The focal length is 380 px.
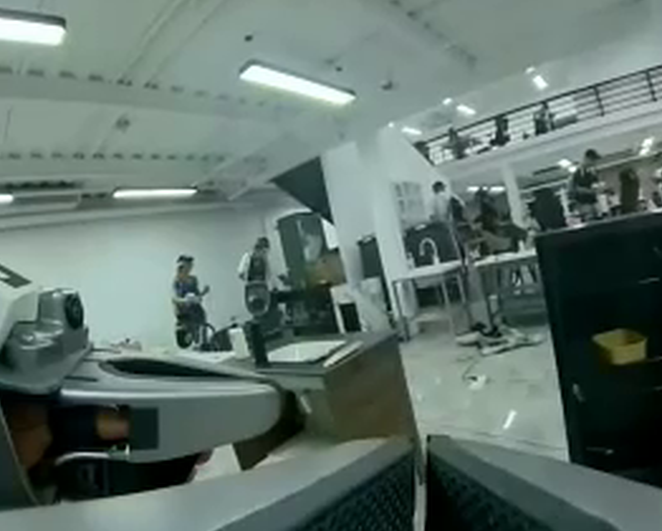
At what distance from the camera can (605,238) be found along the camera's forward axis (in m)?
0.784

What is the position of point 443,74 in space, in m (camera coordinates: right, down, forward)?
(1.172, -2.117, 3.798)

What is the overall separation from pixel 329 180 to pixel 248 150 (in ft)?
3.941

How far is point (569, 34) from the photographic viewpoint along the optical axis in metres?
3.040

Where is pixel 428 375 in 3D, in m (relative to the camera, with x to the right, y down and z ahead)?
(0.785, 0.925, 3.047)

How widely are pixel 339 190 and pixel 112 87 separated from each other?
312.3cm

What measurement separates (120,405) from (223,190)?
20.733 ft

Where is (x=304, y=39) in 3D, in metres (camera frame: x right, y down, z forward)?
(-0.277, -1.835, 2.892)

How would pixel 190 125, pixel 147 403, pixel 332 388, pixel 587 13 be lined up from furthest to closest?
pixel 190 125, pixel 587 13, pixel 332 388, pixel 147 403

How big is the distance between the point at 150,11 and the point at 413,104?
3211mm

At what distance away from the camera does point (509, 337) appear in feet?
10.608

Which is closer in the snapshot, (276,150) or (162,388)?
(162,388)

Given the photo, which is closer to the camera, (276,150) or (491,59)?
(491,59)

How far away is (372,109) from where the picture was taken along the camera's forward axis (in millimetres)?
4554

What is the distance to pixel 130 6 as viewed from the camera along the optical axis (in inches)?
82.93

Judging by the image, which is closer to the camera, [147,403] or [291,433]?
[147,403]

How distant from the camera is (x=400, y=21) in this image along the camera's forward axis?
8.489 feet

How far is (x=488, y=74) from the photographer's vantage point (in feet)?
12.584

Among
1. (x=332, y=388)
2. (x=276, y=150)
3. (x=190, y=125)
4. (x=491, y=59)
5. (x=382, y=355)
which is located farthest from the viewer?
(x=276, y=150)

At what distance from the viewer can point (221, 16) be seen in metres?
2.421

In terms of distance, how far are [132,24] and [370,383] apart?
2.701m

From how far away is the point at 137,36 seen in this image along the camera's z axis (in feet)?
8.001

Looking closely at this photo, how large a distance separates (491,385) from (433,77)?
10.697ft
